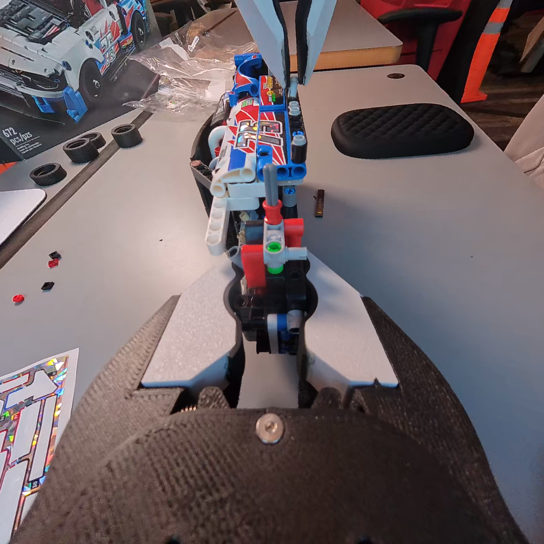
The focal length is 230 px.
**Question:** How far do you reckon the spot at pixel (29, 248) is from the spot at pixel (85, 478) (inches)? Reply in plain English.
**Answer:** The distance from the spot at pixel (29, 248) to the spot at pixel (85, 478) is 13.1 inches.

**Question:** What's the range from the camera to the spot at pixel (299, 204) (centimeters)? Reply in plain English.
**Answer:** The camera sees the spot at pixel (299, 204) at a depth of 27.1 centimeters.

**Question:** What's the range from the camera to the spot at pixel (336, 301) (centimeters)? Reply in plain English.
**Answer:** The z-distance from the camera to the spot at pixel (336, 301) is 9.2 centimeters.

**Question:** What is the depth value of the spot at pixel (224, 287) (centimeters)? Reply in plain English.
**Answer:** The spot at pixel (224, 287) sits 9.9 centimeters from the camera.

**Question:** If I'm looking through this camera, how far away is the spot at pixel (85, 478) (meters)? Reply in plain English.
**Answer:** From the viewpoint of this photo, the spot at pixel (85, 478) is 0.046 meters away.

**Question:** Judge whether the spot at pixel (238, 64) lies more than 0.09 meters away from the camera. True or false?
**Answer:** true

